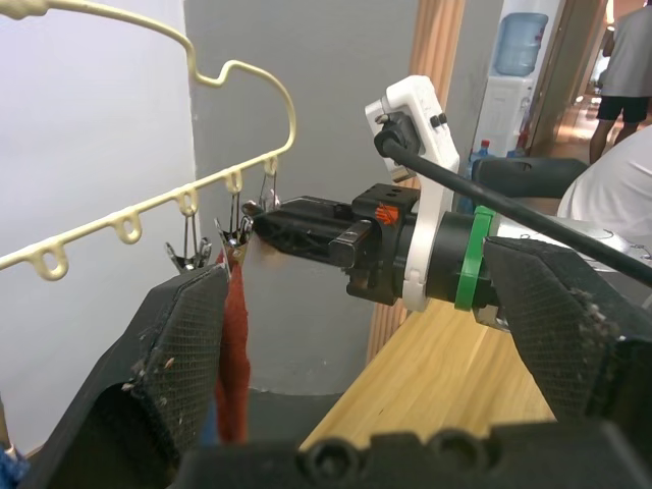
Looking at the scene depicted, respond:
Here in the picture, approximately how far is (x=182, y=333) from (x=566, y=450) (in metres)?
0.064

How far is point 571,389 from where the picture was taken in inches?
2.83

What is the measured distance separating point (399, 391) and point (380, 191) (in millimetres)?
285

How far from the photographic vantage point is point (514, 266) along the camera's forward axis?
3.63 inches

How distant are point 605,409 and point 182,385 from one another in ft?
0.240

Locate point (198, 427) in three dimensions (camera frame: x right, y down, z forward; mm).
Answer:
(-25, 36, 78)

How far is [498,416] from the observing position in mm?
412

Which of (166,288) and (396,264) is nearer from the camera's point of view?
(166,288)

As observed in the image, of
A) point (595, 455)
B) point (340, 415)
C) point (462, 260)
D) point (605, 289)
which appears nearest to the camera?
point (595, 455)

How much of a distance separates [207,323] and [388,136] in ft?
0.395

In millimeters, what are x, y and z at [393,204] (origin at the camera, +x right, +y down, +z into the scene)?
(34, -20, 210)

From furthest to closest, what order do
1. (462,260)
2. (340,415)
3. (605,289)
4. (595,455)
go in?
1. (340,415)
2. (462,260)
3. (605,289)
4. (595,455)

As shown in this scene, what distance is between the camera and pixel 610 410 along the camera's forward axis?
0.066 m

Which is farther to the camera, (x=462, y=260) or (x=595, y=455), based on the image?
(x=462, y=260)

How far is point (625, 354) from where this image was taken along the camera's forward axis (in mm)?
61

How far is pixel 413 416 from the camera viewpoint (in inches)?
15.96

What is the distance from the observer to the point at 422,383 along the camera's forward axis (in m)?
0.446

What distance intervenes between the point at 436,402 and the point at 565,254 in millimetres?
383

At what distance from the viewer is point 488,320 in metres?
0.203

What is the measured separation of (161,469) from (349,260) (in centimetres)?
13.4

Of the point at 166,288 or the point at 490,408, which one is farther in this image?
the point at 490,408

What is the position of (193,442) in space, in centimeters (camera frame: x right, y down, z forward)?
(-2.5, 3.8, 7.5)

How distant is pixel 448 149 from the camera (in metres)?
0.200
